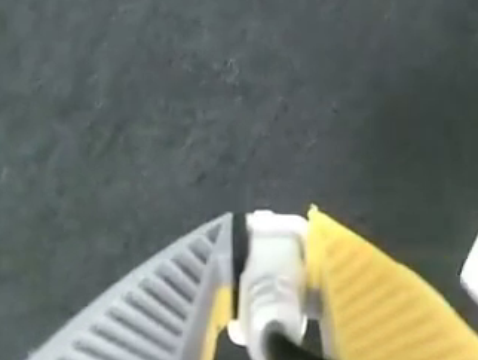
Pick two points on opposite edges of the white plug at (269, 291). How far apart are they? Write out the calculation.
Physical size ~ 1.2 cm
Opposite edges: (240, 287), (307, 298)
Size in pixels = sqrt((307 - 240)**2 + (298 - 287)**2) = 68 px
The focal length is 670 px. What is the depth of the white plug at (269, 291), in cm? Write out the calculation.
Distance = focal length * physical size / size in pixels = 670 * 1.2 / 68 = 11.8 cm
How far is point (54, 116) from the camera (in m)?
0.173
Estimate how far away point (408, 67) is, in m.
0.180
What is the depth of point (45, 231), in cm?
18.4
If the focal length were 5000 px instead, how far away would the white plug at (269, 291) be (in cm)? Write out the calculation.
Distance = focal length * physical size / size in pixels = 5000 * 1.2 / 68 = 88.2 cm
